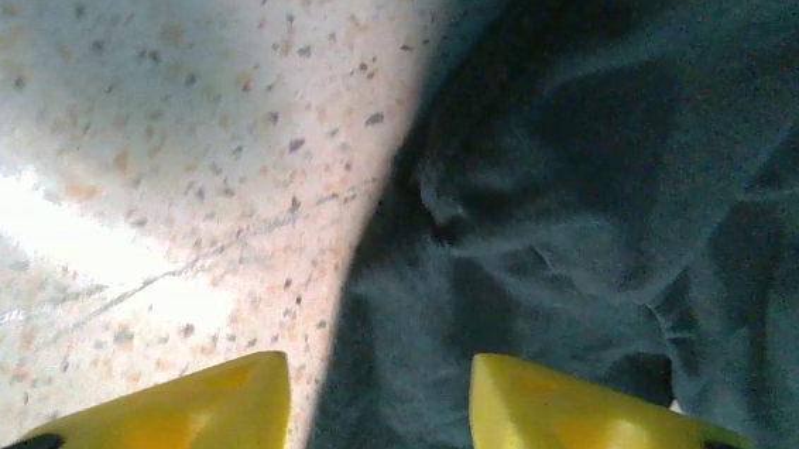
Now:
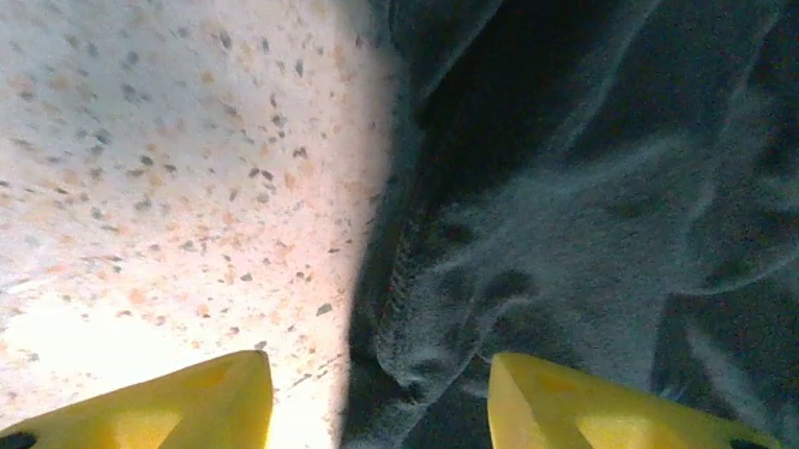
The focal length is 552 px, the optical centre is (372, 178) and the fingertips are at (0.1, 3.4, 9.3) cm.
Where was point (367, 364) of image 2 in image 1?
[406, 194]
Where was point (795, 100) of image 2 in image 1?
out of view
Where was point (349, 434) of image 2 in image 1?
[361, 267]
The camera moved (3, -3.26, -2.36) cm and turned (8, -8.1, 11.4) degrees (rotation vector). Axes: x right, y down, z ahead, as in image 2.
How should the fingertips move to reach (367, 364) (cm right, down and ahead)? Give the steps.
Same point in image 1: (406, 194)
Lens distortion: small
Without the rotation = (406, 194) rotated by (-8, 8.1, -11.4) degrees = (497, 257)
Shift in x = 497 - 367 = 130 px
Pixels from centre = 497 - 372 = 125 px
Depth = (focal length * move right - pixels from centre * move ahead) / shift = (552 * 3 - 125 * (-2.36)) / 130 = (1656 - (-295)) / 130 = 1951 / 130 = 15.0 cm
Right of the camera = (x - centre x) * depth / focal length = (367 - 372) * 15.0 / 552 = -0.1 cm
Down from the camera = (y - centre y) * depth / focal length = (364 - 178) * 15.0 / 552 = 5.1 cm
Offset = (right, down, depth) - fingertips = (-0.1, 5.1, 15.0) - (0.1, 3.4, 9.3) = (-0.2, 1.7, 5.7) cm
Between the fingers? no
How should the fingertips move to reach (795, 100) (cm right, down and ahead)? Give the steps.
Same point in image 1: out of view, so can't triangulate
Estimated depth ~ 14.9 cm
Right of the camera ~ 11.6 cm
Down from the camera ~ -2.1 cm
Offset = (right, down, depth) - fingertips = (11.6, -2.1, 14.9) - (0.1, 3.4, 9.3) = (11.5, -5.5, 5.6) cm
Between the fingers? no
